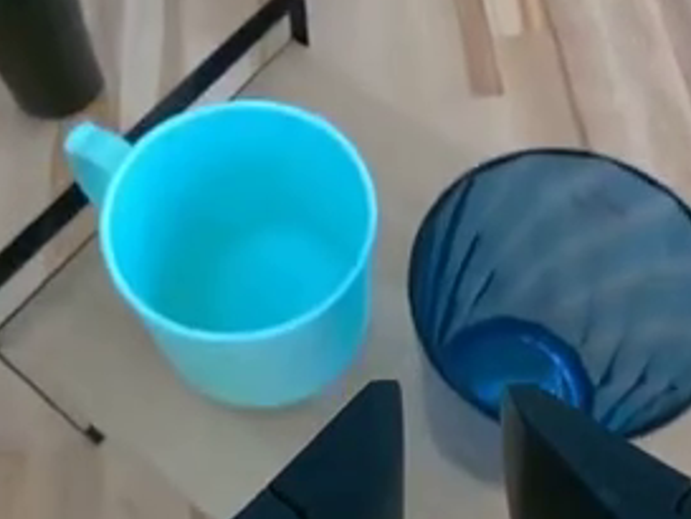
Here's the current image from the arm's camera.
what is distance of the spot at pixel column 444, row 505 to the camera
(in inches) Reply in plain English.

The range from the camera to the spot at pixel column 444, row 505 is 12.1 inches.

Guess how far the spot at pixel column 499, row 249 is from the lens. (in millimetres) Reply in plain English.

The depth of the spot at pixel column 499, row 249 is 275 millimetres.

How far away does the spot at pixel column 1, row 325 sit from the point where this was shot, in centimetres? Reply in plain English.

The estimated depth of the spot at pixel column 1, row 325 from the camera is 33.8 centimetres.

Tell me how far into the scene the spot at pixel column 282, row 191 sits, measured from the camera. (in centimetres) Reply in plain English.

The spot at pixel column 282, row 191 has a depth from the camera of 31.2 centimetres.

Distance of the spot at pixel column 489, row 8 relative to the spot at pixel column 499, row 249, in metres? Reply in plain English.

The estimated distance from the spot at pixel column 489, row 8 to the spot at pixel column 499, row 249 is 0.391 metres.

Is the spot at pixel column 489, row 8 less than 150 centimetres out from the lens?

yes

